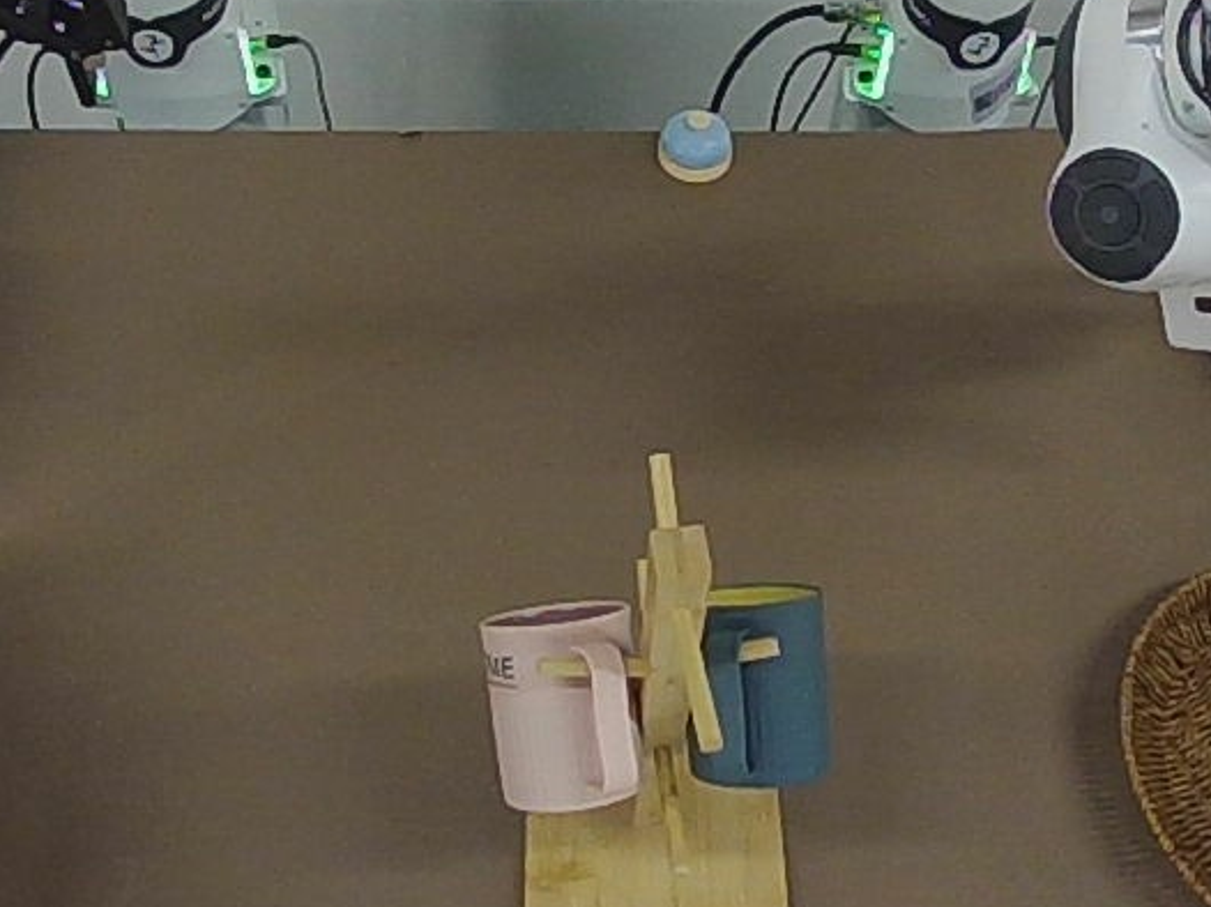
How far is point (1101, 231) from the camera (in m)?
0.742
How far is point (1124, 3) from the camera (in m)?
0.753
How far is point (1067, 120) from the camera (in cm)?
79.1
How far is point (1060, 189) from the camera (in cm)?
75.3
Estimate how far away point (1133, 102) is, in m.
0.735
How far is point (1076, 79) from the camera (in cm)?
77.5
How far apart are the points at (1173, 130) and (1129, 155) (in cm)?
4.0
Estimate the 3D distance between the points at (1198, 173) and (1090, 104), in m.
0.068
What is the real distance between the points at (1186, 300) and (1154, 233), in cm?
15.6
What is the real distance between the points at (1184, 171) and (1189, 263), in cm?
5.0
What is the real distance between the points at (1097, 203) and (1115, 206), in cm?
1.0
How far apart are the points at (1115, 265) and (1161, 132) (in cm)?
7.2
